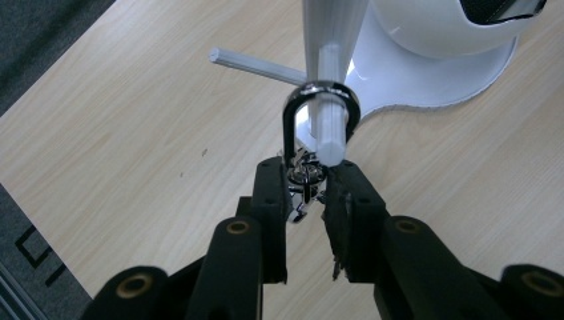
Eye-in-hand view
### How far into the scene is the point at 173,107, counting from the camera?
The depth of the point at 173,107 is 0.314 m.

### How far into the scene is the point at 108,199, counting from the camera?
The depth of the point at 108,199 is 0.310 m.

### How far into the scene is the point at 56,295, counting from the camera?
The depth of the point at 56,295 is 1.107 m.

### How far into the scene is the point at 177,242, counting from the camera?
The depth of the point at 177,242 is 0.296 m.

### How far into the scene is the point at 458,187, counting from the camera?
The depth of the point at 458,187 is 0.273 m.

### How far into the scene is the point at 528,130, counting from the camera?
The depth of the point at 528,130 is 0.271 m.

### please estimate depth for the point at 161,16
The image puts the point at 161,16 at a depth of 0.327 m.

